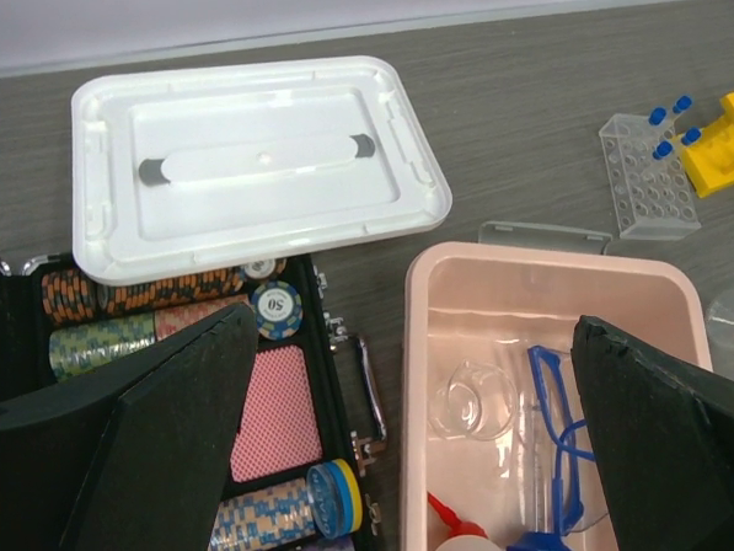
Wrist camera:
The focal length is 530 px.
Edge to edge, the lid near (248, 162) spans 29.4 cm.
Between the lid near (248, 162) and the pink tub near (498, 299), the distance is 24.7 cm.
